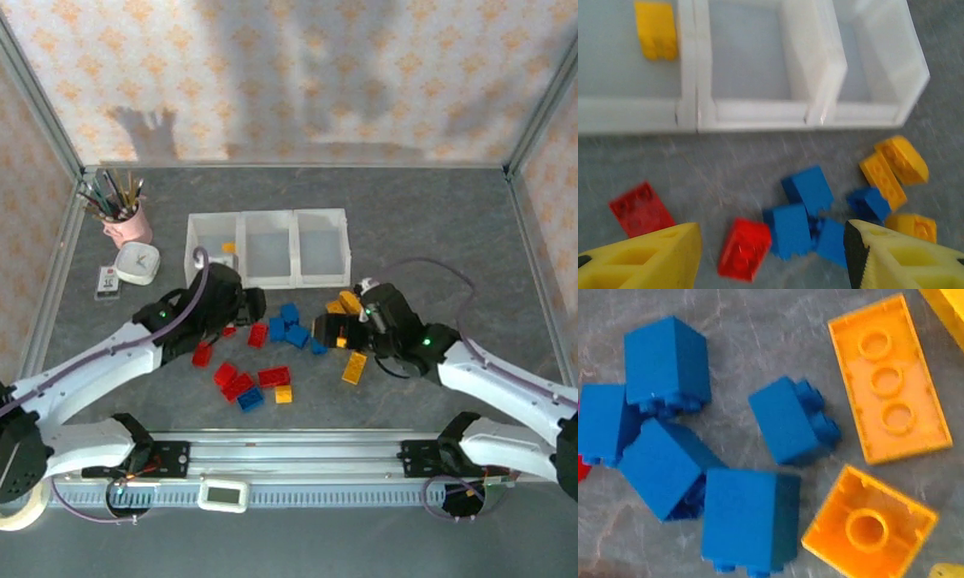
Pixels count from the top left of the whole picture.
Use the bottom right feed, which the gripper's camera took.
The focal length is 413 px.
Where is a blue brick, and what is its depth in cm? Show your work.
Location: (749, 519)
Endpoints: (747, 574), (754, 470)
Size in the image = √((754 - 747)² + (574 - 470)²) = 104 px
Physical size ≈ 4.3 cm
Distance = focal length · physical size / size in the image = 413 · 4.3 / 104 = 17.1 cm
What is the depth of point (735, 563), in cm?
16.5
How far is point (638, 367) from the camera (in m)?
0.206
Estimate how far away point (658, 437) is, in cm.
19.3
